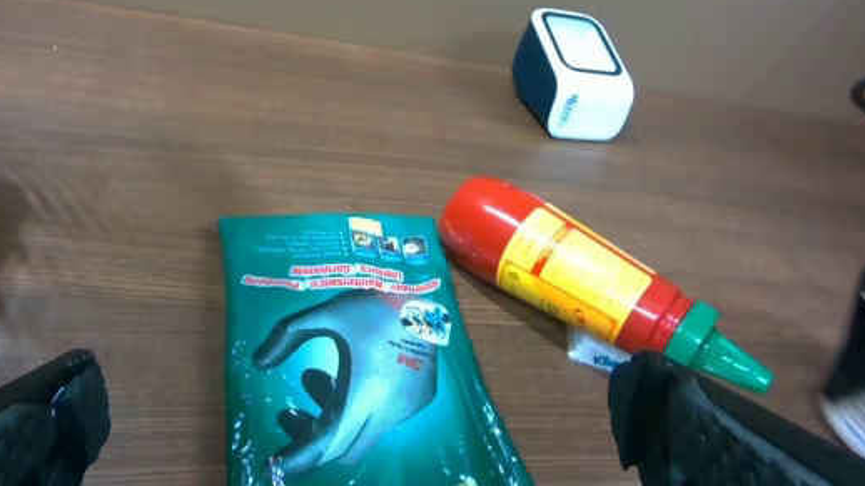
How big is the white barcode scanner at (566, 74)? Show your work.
Actual size: about 11.0 cm
Endpoints: (513, 74), (627, 74)
Size in the image = 627 - 513 = 114 px
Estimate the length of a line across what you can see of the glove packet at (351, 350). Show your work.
Actual size: about 12.5 cm
Endpoints: (227, 354), (471, 348)
Size in the image = sqrt((471 - 227)^2 + (354 - 348)^2) = 244 px
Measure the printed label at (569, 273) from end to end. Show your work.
Actual size: about 7.2 cm
Endpoints: (513, 238), (630, 311)
Size in the image = sqrt((630 - 513)^2 + (311 - 238)^2) = 138 px
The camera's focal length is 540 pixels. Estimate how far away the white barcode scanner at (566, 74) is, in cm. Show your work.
Depth = focal length * actual size / size in the image = 540 * 11.0 / 114 = 52.1 cm
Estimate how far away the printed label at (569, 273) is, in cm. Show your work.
Depth = focal length * actual size / size in the image = 540 * 7.2 / 138 = 28.2 cm
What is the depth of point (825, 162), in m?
0.627
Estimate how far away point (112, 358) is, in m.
0.258
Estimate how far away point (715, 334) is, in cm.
26.5
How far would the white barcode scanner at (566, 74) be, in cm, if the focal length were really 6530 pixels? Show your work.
Depth = focal length * actual size / size in the image = 6530 * 11.0 / 114 = 630.1 cm
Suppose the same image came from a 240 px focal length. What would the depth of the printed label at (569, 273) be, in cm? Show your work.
Depth = focal length * actual size / size in the image = 240 * 7.2 / 138 = 12.5 cm
